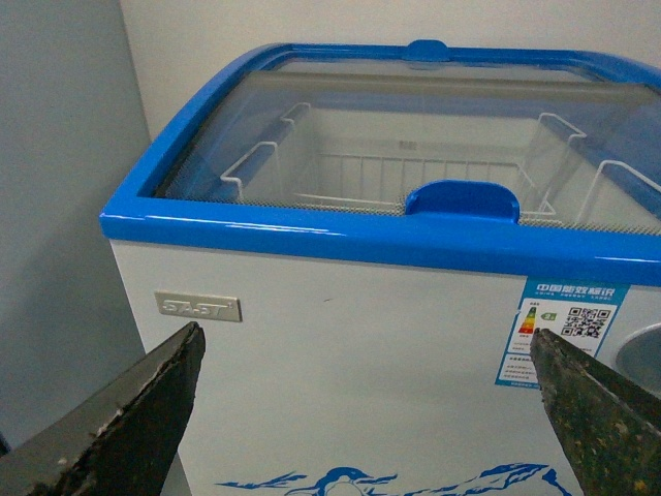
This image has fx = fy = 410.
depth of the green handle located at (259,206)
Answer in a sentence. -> I can't find the green handle in this picture.
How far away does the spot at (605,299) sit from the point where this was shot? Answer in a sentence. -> Relative to the camera, the spot at (605,299) sits at a depth of 27.5cm.
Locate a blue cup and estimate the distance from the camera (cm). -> The camera can't see the blue cup from here.
